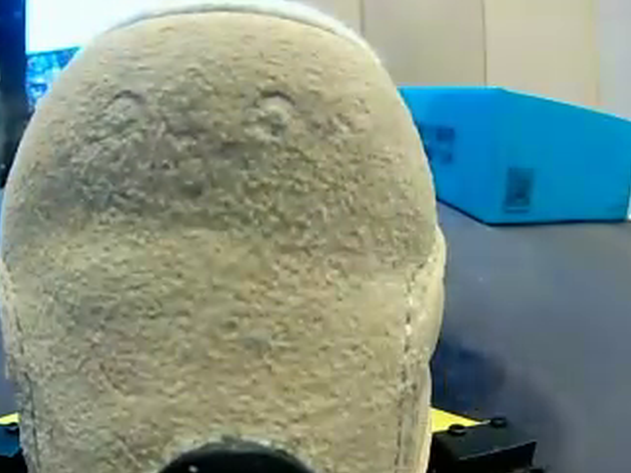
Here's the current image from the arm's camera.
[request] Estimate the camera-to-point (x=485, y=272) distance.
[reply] about 29.1 centimetres
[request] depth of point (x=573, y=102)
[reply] about 190.6 centimetres
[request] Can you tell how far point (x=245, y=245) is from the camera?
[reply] about 5.3 centimetres
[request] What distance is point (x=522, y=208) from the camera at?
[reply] about 41.4 centimetres
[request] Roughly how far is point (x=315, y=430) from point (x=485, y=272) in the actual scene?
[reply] about 27.2 centimetres
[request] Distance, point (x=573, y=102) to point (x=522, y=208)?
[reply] about 207.7 centimetres
